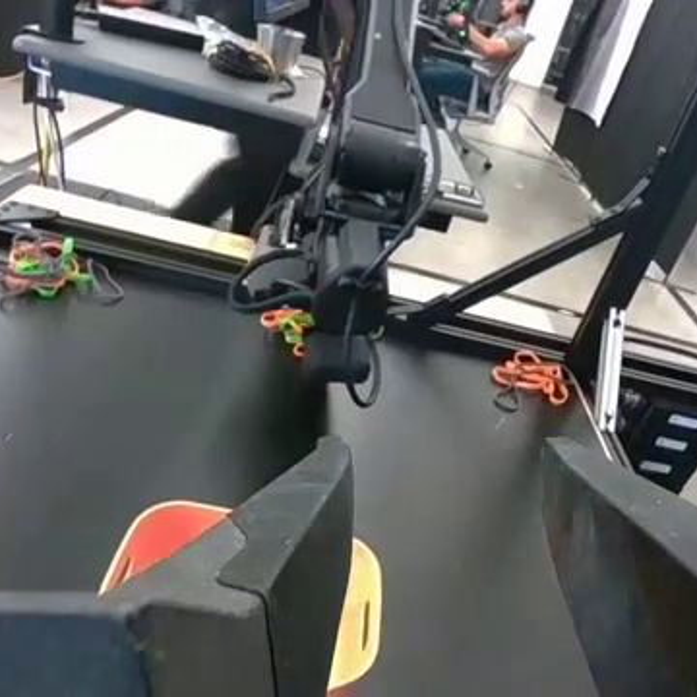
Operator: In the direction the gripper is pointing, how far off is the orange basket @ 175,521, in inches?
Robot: 9.4
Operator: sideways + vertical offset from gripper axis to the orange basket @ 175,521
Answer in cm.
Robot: left by 14.8 / down by 17.8
